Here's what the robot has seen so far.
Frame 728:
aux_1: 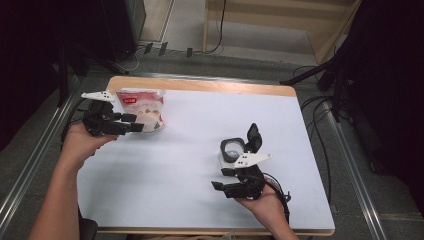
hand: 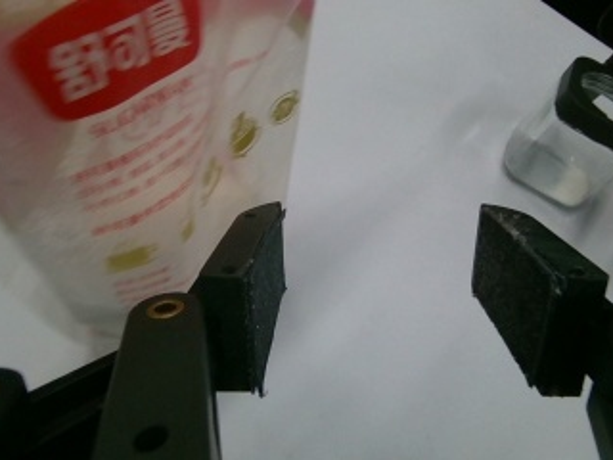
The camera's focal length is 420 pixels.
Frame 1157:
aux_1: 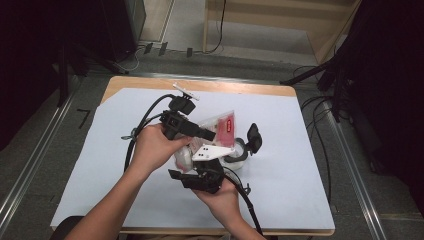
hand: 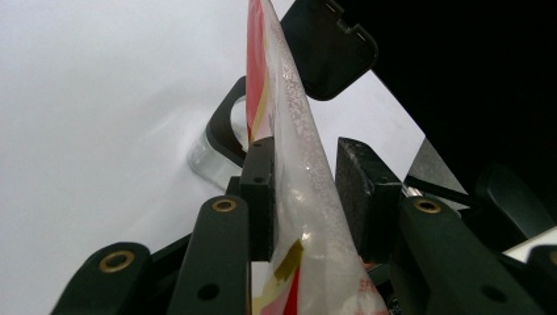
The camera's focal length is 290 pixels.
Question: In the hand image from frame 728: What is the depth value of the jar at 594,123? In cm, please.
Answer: 26.2 cm.

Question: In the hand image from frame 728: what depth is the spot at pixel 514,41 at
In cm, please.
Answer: 44.0 cm.

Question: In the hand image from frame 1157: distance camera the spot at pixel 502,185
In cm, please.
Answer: 36.7 cm.

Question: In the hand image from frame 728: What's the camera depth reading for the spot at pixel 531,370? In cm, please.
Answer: 7.6 cm.

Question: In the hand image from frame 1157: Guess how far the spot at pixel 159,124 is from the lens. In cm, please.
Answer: 27.0 cm.

